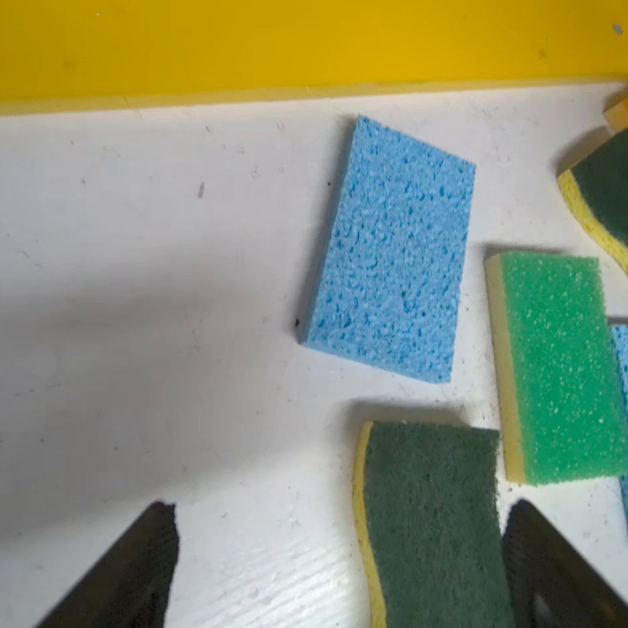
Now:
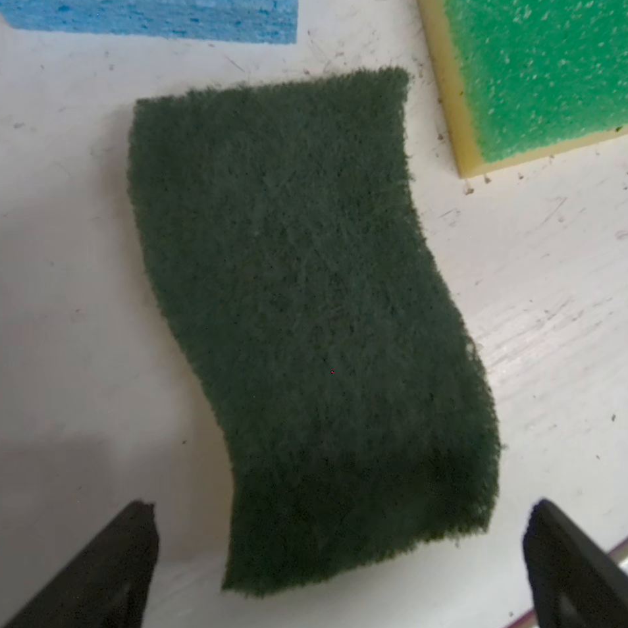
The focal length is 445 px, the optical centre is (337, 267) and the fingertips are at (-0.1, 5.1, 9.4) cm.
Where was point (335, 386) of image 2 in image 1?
[448, 610]
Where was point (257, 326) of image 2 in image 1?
[415, 565]
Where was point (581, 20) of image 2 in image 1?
[580, 419]
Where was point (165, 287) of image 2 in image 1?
[377, 533]
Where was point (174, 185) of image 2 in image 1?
[388, 474]
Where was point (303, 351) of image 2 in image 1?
[435, 585]
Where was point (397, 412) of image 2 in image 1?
out of view
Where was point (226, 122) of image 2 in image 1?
[415, 442]
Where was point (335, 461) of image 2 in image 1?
out of view
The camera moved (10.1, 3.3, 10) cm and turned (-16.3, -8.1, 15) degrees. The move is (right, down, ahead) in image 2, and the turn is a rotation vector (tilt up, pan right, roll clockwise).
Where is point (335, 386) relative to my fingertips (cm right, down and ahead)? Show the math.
Match in image 1: (448, 610)
Lens distortion: small
With the camera's turn undone = (448, 610) rotated by (16.3, 8.1, -15) degrees = (559, 412)
Disparity in x = 559 - 335 = 224 px
Pixels from centre = 559 - 337 = 222 px
Depth = (focal length · move right - pixels from centre · move ahead) / disparity = (445 · 10.1 - 222 · 10) / 224 = (4494.5 - 2220) / 224 = 2274.5 / 224 = 10.2 cm
Right of the camera ≈ 0.0 cm
Down from the camera ≈ 2.5 cm
Offset = (right, down, depth) - fingertips = (0.0, 2.5, 10.2) - (-0.1, 5.1, 9.4) = (0.1, -2.6, 0.8) cm
Between the fingers? no
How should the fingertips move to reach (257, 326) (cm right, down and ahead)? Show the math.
Match in image 1: (415, 565)
Lens distortion: small
With the camera's turn undone = (415, 565) rotated by (16.3, 8.1, -15) degrees = (521, 383)
Disparity in x = 521 - 257 = 264 px
Pixels from centre = 521 - 337 = 184 px
Depth = (focal length · move right - pixels from centre · move ahead) / disparity = (445 · 10.1 - 184 · 10) / 264 = (4494.5 - 1840) / 264 = 2654.5 / 264 = 10.1 cm
Right of the camera = (x - centre x) · depth / focal length = (257 - 337) · 10.1 / 445 = -1.8 cm
Down from the camera = (y - centre y) · depth / focal length = (326 - 267) · 10.1 / 445 = 1.3 cm
Offset = (right, down, depth) - fingertips = (-1.8, 1.3, 10.1) - (-0.1, 5.1, 9.4) = (-1.7, -3.8, 0.7) cm
Between the fingers? no
